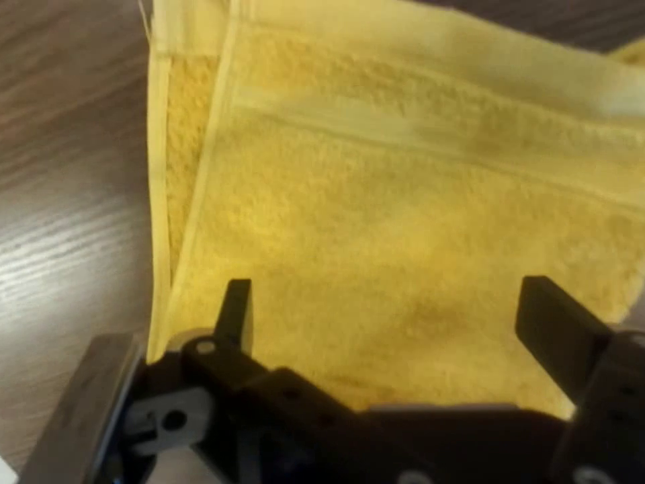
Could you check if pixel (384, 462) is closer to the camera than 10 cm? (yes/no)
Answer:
Yes
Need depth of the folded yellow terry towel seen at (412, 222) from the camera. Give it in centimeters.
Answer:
18.8
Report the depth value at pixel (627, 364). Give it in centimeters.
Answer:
10.4
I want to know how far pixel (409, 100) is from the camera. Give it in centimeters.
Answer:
17.2
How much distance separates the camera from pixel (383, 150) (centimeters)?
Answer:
17.9
